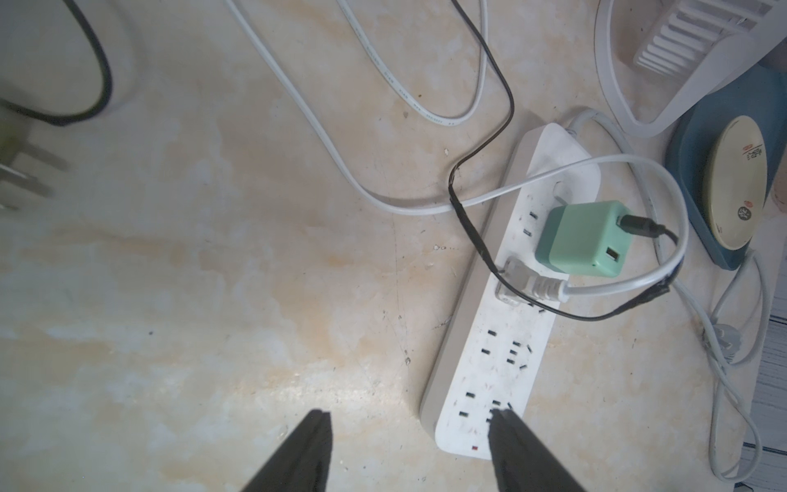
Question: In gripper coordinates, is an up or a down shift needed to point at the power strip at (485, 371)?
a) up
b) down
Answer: b)

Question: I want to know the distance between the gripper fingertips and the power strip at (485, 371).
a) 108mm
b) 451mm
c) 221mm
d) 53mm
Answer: a)

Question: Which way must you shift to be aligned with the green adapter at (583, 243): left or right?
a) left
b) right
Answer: b)

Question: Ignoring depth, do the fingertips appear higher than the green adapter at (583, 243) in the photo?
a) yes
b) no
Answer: b)

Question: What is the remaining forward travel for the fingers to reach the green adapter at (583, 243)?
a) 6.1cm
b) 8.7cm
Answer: b)

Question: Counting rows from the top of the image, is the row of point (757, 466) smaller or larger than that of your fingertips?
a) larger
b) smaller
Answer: a)

